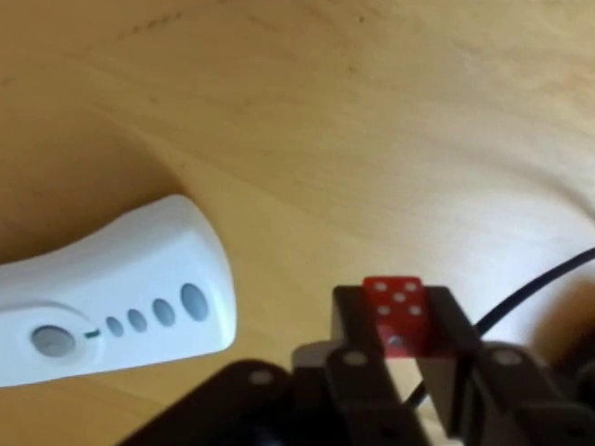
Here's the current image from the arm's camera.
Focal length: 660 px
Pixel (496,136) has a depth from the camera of 24.0 cm.
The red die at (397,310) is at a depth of 15.5 cm.
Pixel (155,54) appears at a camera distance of 21.0 cm.
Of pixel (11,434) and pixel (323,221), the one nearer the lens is pixel (323,221).
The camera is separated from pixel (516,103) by 23.3 cm.
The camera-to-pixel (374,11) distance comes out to 21.0 cm.
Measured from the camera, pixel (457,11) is 21.3 cm away.
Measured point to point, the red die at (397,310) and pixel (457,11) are 10.8 cm apart.
